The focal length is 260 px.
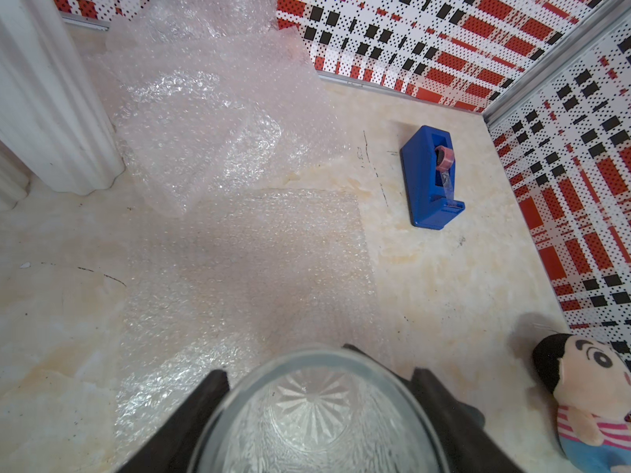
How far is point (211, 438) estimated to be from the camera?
2.57 inches

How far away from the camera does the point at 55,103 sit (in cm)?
19.9

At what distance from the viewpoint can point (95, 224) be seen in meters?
0.286

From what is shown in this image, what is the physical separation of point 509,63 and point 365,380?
0.750m

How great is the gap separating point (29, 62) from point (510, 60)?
0.761 metres

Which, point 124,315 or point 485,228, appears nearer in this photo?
point 124,315

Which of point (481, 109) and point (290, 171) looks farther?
point (481, 109)

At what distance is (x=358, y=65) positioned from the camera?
542 mm

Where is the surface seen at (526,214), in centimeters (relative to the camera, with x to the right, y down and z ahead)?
(50.8, -5.0, 63.3)

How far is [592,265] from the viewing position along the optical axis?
1.732 ft

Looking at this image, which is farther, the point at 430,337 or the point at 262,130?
the point at 430,337

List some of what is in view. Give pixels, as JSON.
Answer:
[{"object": "clear glass vase", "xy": [316, 418]}]

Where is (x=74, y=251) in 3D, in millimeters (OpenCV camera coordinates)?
(-245, 14, 272)

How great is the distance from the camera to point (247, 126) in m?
0.319

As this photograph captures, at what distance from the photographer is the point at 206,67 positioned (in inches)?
11.78

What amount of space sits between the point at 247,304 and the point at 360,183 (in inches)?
9.88

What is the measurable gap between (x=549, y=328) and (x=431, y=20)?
22.35 inches

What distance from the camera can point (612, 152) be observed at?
19.55 inches
